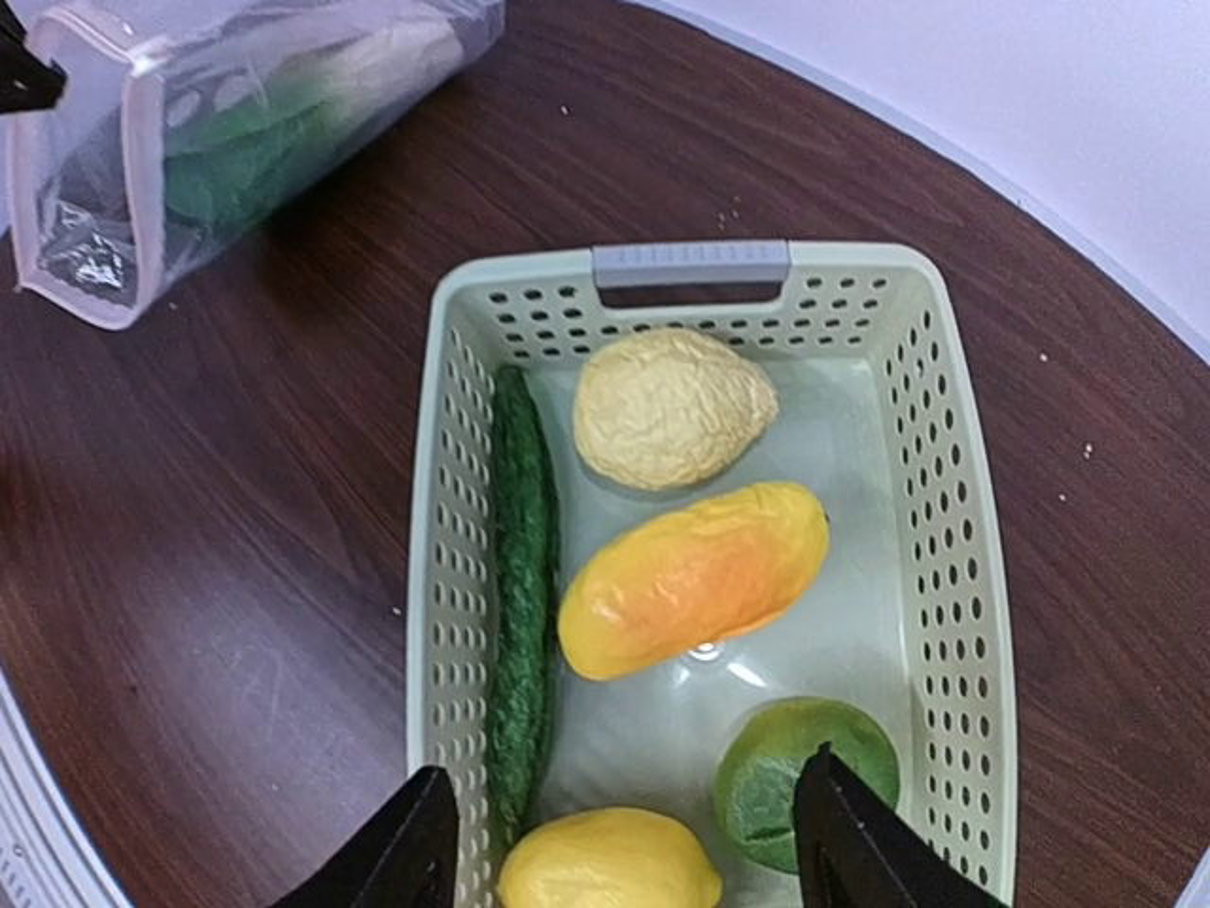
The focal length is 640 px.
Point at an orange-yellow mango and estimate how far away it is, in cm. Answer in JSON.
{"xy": [708, 572], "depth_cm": 23.1}
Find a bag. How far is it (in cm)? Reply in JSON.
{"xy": [140, 222], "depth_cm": 19.6}
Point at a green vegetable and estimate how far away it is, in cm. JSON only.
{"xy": [762, 765], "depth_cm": 21.1}
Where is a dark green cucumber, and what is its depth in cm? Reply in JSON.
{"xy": [522, 473], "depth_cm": 27.9}
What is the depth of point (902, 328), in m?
0.267
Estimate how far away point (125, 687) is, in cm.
28.5
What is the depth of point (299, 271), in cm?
36.5
